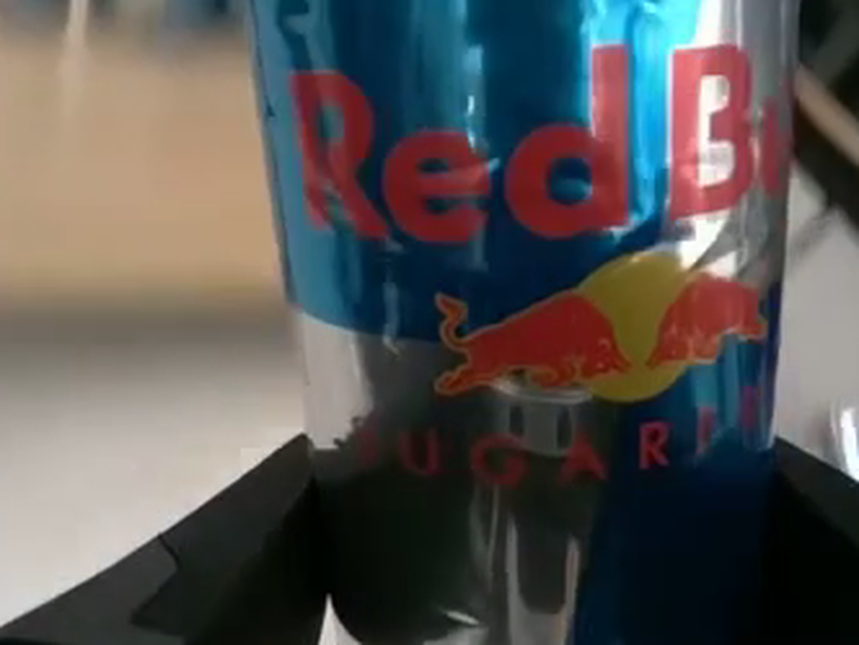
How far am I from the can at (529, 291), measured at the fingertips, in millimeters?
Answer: 48 mm
